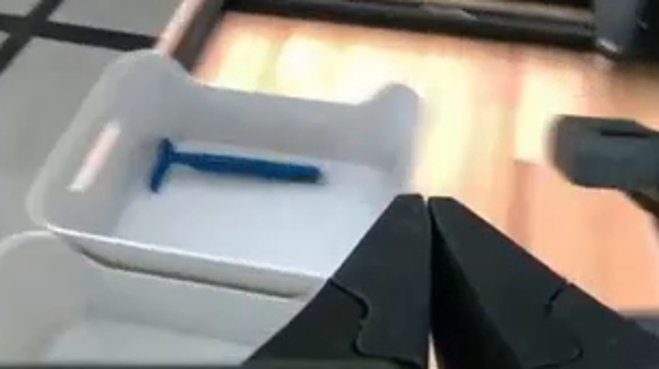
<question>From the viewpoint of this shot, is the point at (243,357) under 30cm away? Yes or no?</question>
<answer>no</answer>
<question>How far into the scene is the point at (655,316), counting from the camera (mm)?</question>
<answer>391mm</answer>
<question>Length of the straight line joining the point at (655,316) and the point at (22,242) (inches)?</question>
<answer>13.4in</answer>
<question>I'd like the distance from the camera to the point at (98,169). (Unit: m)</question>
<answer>0.428m</answer>
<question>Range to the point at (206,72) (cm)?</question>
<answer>53.8cm</answer>
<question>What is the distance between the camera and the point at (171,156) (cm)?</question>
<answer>47.6cm</answer>
